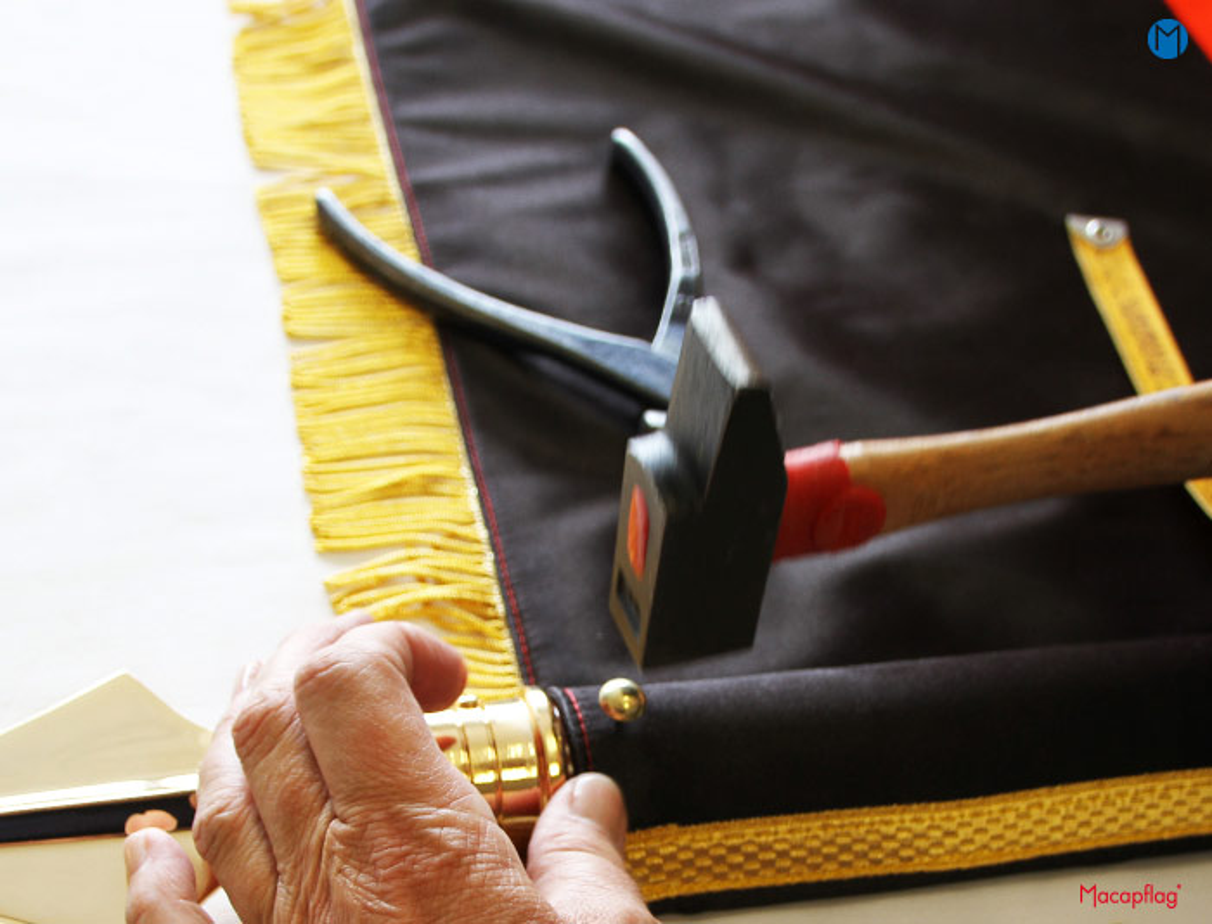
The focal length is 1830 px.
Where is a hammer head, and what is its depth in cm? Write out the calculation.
Position in the image: (700, 506)
Edge pixels: (672, 661), (717, 305)
Size in pixels = √((717 - 672)² + (661 - 305)²) = 359 px
True size ≈ 9.0 cm
Distance from the camera = focal length · true size / size in pixels = 1830 · 9.0 / 359 = 45.9 cm
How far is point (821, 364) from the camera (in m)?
0.644
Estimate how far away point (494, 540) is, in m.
0.577
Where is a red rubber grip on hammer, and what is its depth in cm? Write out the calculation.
Position in the image: (825, 504)
Edge pixels: (821, 443), (828, 551)
Size in pixels = √((828 - 821)² + (551 - 443)²) = 108 px
True size ≈ 3.0 cm
Distance from the camera = focal length · true size / size in pixels = 1830 · 3.0 / 108 = 50.8 cm
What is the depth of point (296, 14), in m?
0.761
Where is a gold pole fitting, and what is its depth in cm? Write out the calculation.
Position in the image: (508, 753)
Edge pixels: (464, 696), (544, 805)
Size in pixels = √((544 - 464)² + (805 - 696)²) = 135 px
True size ≈ 3.5 cm
Distance from the camera = focal length · true size / size in pixels = 1830 · 3.5 / 135 = 47.4 cm
